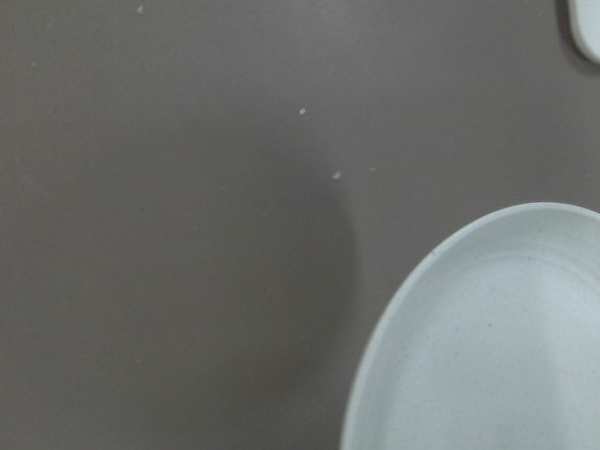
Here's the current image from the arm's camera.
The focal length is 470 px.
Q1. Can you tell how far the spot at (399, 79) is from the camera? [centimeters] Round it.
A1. 36 cm

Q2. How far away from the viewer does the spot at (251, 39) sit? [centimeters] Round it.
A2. 32 cm

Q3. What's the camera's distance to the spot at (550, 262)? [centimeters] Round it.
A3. 20 cm

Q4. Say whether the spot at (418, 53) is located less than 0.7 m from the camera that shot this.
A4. Yes

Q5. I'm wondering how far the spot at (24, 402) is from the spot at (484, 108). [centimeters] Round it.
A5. 38 cm

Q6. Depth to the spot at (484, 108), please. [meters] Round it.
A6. 0.38 m

